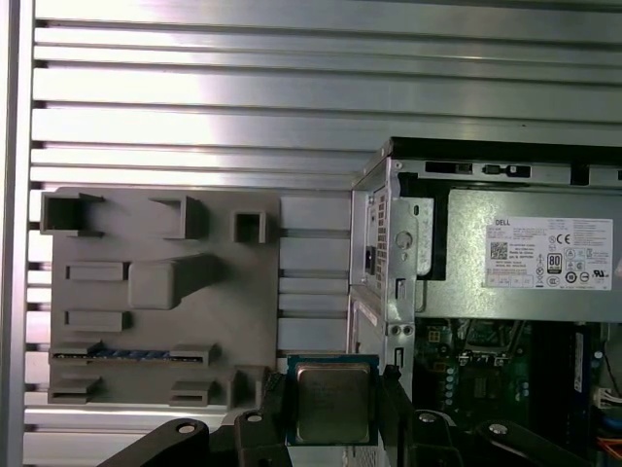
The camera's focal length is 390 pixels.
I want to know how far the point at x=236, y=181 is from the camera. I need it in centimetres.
~38.1 centimetres

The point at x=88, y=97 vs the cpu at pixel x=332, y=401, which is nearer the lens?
the cpu at pixel x=332, y=401

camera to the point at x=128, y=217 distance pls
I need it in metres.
~0.373 metres

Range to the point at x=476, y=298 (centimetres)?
~22.6 centimetres

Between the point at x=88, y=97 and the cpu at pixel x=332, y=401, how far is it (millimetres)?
~382 millimetres

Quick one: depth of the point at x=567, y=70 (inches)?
~15.2 inches

